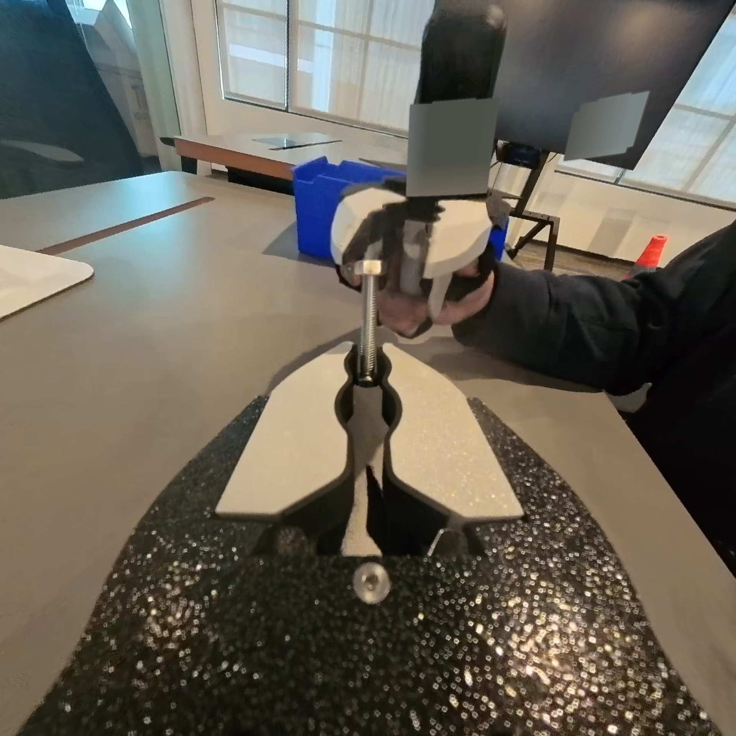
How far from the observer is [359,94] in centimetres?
326.5

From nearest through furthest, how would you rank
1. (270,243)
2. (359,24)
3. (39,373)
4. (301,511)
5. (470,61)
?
1. (301,511)
2. (470,61)
3. (39,373)
4. (270,243)
5. (359,24)

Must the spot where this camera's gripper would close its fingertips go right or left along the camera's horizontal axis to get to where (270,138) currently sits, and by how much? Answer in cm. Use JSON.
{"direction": "left", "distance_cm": 31.5}

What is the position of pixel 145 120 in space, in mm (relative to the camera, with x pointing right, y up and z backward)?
(-2253, 2501, -3121)

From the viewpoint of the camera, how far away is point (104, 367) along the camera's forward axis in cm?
21.9

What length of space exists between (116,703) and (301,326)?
27.9 cm

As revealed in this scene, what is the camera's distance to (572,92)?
2060mm

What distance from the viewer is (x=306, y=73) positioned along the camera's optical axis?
321.9cm

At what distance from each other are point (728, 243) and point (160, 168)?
178.34 inches

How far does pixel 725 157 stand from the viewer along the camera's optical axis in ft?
10.15

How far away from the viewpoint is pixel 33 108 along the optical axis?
796 mm

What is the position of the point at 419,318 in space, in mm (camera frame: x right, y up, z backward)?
(38, 36, -228)

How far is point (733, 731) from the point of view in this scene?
0.13 metres

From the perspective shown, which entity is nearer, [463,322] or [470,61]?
[470,61]

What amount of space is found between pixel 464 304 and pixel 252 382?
0.570 feet

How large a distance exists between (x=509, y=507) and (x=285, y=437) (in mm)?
55

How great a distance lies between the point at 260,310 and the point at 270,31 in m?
4.37

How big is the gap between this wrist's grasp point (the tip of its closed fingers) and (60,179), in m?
0.96

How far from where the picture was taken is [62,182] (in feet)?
2.27

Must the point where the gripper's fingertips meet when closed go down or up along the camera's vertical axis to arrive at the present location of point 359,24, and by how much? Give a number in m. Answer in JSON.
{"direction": "up", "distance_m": 3.282}

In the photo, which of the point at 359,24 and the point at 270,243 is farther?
the point at 359,24

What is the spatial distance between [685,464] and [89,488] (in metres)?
0.38

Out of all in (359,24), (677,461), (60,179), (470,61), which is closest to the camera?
(470,61)

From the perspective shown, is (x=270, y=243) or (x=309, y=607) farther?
(x=270, y=243)

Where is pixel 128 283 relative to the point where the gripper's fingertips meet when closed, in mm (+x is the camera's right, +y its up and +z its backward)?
(-240, 76, -165)

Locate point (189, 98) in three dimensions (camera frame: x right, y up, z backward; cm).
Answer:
(-187.5, 282.4, -323.8)

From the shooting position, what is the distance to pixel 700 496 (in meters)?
0.21
